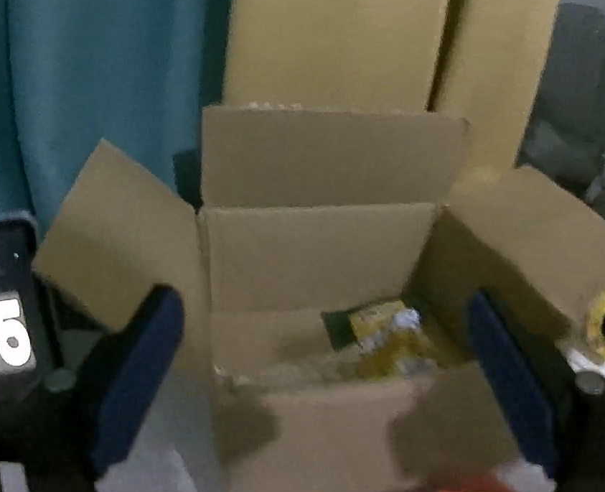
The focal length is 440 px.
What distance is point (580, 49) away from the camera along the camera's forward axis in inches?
32.59

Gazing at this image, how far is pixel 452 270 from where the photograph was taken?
1.535ft

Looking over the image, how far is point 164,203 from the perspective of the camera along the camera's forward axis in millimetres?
371

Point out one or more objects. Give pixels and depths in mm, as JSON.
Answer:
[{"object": "open cardboard box", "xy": [324, 440], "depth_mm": 248}]

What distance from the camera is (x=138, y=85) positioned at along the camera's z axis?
0.355 metres

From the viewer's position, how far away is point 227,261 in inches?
18.04

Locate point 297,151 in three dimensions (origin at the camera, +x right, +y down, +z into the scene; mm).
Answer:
(-5, -87, 404)

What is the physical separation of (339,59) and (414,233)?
22.5 cm

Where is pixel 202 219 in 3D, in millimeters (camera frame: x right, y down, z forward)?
(-98, -24, 422)

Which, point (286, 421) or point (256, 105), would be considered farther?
point (256, 105)

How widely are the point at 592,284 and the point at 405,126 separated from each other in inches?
9.07

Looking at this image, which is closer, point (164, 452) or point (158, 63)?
point (164, 452)

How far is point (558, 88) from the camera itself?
2.689ft

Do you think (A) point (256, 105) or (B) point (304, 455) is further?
(A) point (256, 105)

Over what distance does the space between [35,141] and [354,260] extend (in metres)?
0.347

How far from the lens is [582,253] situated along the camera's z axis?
0.346 m

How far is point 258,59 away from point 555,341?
341 millimetres

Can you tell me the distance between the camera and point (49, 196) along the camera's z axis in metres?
0.313
